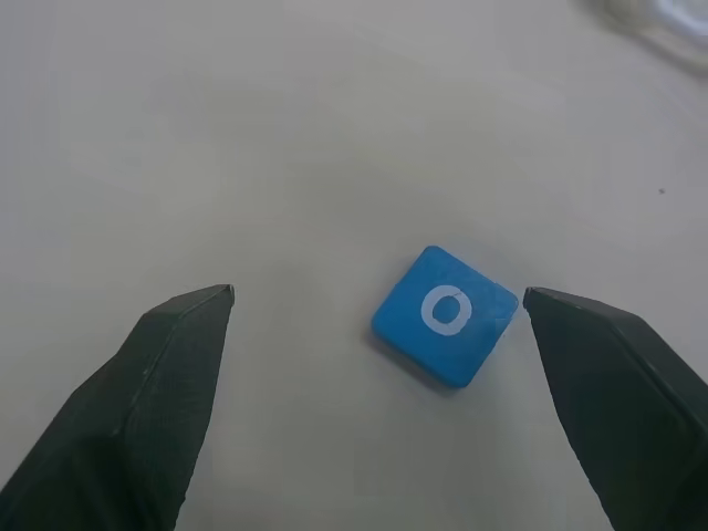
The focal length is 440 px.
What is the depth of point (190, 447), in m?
0.073
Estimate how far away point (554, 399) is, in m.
0.089
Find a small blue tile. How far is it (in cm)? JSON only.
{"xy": [446, 314], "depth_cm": 11.4}
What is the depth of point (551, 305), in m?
0.091
